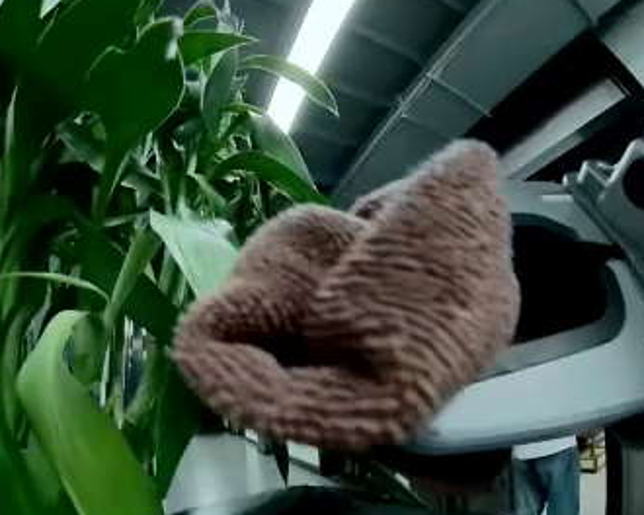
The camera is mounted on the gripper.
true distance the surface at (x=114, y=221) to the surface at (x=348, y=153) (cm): 266
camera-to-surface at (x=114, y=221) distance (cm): 26
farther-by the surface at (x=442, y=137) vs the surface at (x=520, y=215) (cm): 208
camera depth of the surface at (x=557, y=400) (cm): 7
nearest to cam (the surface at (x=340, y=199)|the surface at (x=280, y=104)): surface at (x=280, y=104)
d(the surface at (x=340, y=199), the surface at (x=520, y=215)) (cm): 278
